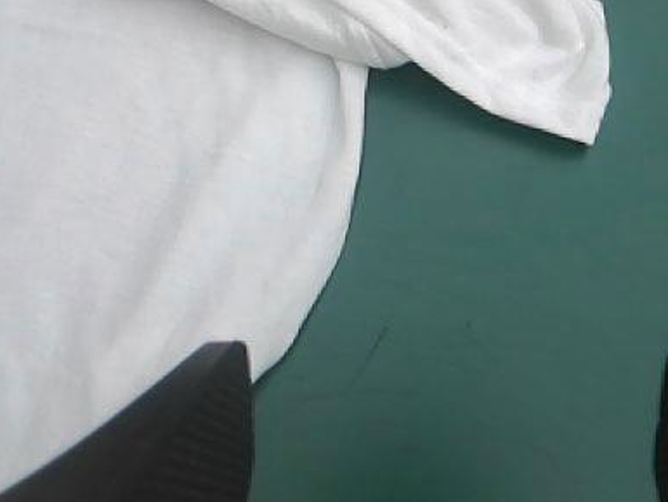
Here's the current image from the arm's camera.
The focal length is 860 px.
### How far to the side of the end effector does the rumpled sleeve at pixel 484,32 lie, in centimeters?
Around 1.4 cm right.

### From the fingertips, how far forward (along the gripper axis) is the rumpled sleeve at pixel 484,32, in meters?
The rumpled sleeve at pixel 484,32 is 0.270 m ahead.

